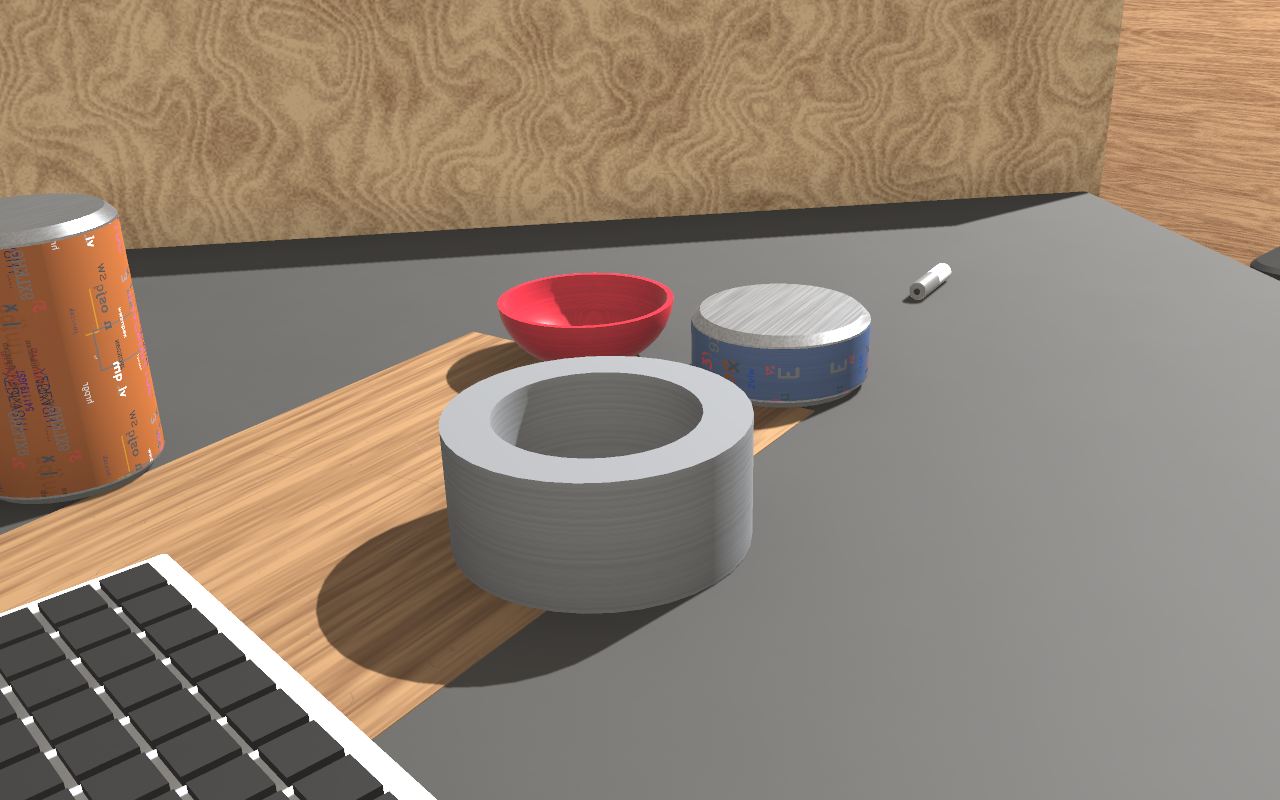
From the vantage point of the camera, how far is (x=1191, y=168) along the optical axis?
9.891 feet

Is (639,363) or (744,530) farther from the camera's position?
(639,363)

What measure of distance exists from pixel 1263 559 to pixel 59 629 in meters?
0.395

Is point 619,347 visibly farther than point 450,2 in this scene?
No

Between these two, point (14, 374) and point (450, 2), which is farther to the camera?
point (450, 2)

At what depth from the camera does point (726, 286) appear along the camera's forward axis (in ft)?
2.325

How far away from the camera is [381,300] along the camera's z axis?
0.702 meters

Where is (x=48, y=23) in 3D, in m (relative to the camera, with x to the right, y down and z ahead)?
(-0.384, -0.245, 0.763)

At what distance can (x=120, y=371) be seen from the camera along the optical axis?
46.8 cm

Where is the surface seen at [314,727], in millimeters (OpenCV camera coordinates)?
(-86, 86, 310)

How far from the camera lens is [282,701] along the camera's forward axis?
320 mm

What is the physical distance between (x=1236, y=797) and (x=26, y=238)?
43.0 centimetres

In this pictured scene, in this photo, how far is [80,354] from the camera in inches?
17.79

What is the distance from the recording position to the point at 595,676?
0.356 metres

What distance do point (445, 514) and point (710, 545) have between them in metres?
0.114

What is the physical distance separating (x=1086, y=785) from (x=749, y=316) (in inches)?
11.29

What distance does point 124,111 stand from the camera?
2.592 feet
